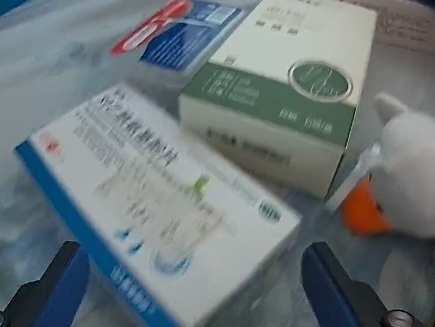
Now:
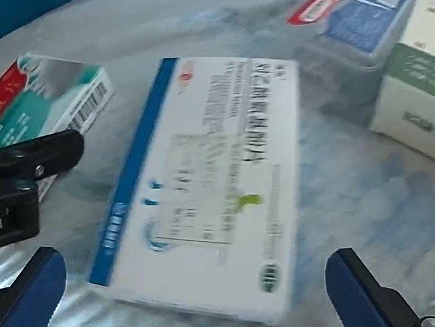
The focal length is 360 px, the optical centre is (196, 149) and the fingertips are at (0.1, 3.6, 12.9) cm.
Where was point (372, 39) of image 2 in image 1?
[186, 59]
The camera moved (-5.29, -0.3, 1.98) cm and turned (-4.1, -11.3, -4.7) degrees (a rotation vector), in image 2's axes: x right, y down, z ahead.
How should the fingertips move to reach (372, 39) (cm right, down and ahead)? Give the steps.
Same point in image 1: (186, 59)
Lens distortion: too large to triangulate
Depth ≈ 15.5 cm
Right of the camera ≈ 8.6 cm
Down from the camera ≈ -5.4 cm
Offset = (right, down, depth) − fingertips = (8.6, -5.4, 15.5) − (0.1, 3.6, 12.9) = (8.5, -9.0, 2.6) cm
Between the fingers? no
